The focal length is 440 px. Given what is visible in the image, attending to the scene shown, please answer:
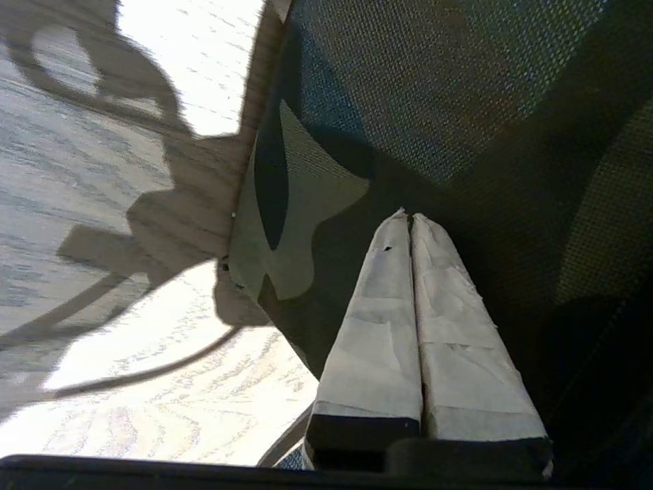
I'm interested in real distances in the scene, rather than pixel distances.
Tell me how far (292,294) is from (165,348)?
0.07 metres

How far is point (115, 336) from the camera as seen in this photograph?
205mm

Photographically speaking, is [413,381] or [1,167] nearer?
[413,381]

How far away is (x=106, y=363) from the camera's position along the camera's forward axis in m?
0.21

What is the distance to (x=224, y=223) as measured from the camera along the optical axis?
0.699 feet

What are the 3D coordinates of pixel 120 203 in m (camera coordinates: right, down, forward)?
(-0.081, -0.016, 0.185)

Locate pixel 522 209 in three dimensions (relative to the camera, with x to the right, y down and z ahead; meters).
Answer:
(0.048, -0.009, 0.106)

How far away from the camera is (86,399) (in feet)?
0.68

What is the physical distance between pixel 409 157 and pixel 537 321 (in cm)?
6.1

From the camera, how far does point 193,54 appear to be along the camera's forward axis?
178mm

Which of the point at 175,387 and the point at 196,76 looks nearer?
the point at 196,76

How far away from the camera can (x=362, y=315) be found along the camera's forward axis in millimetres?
91

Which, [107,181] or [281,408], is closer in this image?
[107,181]

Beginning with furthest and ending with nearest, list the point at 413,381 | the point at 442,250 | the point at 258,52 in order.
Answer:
the point at 258,52 → the point at 442,250 → the point at 413,381

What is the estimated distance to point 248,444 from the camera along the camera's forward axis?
0.921ft

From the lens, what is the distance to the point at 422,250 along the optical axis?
10.9 cm

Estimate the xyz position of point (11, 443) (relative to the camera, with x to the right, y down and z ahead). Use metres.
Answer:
(-0.131, 0.083, 0.198)

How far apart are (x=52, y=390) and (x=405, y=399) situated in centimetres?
18.3

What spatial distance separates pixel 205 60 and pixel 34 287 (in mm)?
109

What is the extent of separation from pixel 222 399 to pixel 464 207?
0.627ft

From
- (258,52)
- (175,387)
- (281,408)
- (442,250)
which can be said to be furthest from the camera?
(281,408)

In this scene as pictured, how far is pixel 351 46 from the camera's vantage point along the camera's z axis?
5.79 inches

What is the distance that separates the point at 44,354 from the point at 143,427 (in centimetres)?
6.7
